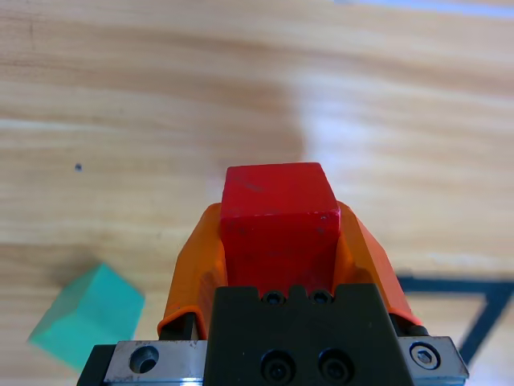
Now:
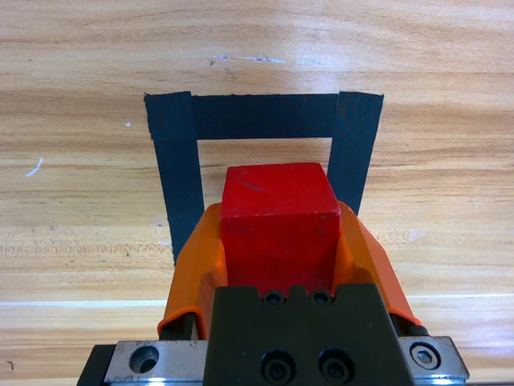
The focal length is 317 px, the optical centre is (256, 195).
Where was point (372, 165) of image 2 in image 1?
[507, 315]
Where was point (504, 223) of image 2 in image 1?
out of view
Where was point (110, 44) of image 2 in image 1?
hidden
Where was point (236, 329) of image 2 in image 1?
on the gripper
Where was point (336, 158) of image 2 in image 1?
[485, 310]
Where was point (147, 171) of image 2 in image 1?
hidden
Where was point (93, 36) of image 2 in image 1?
hidden
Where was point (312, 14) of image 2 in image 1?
[500, 243]
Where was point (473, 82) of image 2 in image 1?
out of view
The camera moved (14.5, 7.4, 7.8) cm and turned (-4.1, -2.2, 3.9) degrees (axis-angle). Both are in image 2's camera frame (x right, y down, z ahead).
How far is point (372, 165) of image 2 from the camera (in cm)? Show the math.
Same point in image 1: (507, 315)
Lens distortion: small
Without the rotation = (507, 315) rotated by (4.1, 2.2, -3.9) degrees = (528, 275)
Disparity in x = 528 - 372 = 156 px
Pixels from centre = 528 - 256 = 272 px
Depth = (focal length · move right - pixels from centre · move ahead) / disparity = (317 · 14.5 - 272 · 7.8) / 156 = (4596.5 - 2121.6) / 156 = 2474.9 / 156 = 15.9 cm
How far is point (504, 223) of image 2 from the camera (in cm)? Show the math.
Same point in image 1: out of view, so can't triangulate
Depth ≈ 17.6 cm
